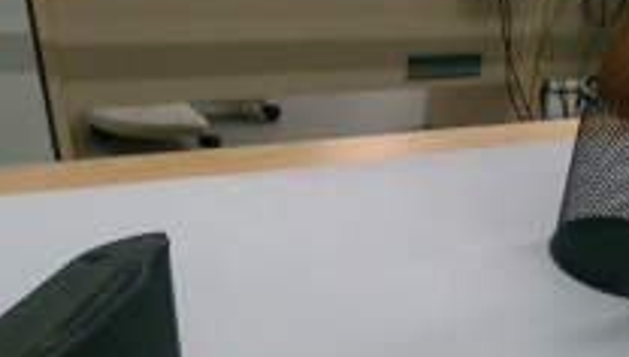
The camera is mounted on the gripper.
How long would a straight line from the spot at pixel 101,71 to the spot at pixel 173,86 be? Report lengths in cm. 14.8 cm
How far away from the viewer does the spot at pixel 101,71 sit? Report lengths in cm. 143.6 cm
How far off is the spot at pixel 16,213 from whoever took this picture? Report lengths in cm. 40.1 cm
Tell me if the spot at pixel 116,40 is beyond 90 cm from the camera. yes
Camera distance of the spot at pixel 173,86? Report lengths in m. 1.498 m
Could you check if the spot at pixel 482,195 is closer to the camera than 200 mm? no
